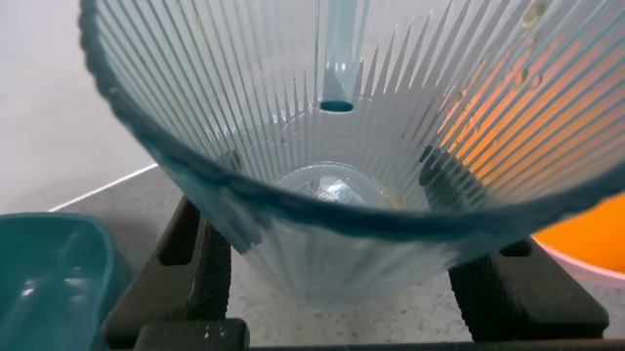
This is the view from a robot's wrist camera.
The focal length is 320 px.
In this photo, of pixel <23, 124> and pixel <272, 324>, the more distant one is pixel <23, 124>.
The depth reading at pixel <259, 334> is 25.1 cm.
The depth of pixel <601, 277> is 16.3 cm.
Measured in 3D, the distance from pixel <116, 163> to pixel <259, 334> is 27.1 cm.
